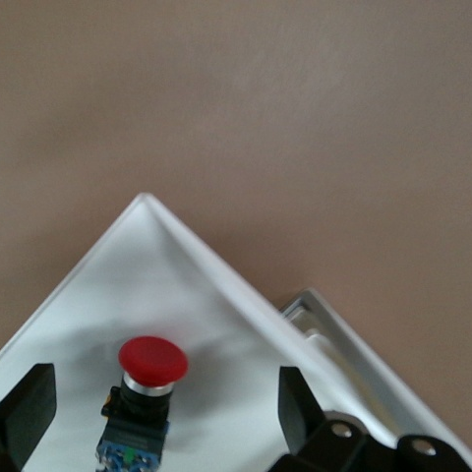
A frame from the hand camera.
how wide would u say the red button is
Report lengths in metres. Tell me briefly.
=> Close to 0.036 meters.
